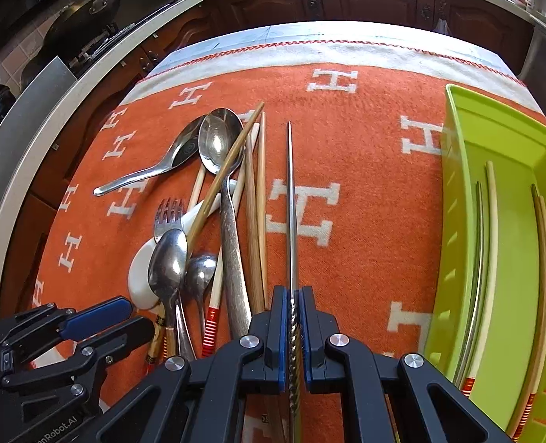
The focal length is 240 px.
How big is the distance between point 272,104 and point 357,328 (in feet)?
0.644

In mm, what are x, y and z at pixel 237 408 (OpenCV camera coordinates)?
(-11, 51, 52)

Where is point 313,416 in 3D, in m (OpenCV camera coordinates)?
(0.020, 0.105, 0.098)

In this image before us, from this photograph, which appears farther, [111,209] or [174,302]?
[111,209]

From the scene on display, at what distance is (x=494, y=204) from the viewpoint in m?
0.110

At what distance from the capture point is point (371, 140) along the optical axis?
0.163 m

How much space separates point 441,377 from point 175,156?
236mm

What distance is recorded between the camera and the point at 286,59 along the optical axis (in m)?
0.244

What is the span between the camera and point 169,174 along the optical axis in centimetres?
20.2

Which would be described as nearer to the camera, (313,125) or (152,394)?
(152,394)

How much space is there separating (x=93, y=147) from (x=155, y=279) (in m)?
0.318

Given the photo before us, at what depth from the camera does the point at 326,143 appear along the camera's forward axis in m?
0.171

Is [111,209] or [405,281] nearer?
[405,281]

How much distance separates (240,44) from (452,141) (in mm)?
349

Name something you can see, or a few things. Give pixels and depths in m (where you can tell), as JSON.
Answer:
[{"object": "metal chopstick", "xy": [290, 202], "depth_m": 0.152}, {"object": "lime green tray", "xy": [515, 241]}]

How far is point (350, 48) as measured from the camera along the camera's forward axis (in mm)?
232

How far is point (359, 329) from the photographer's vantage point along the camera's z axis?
113 mm

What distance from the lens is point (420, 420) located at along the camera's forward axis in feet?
0.121
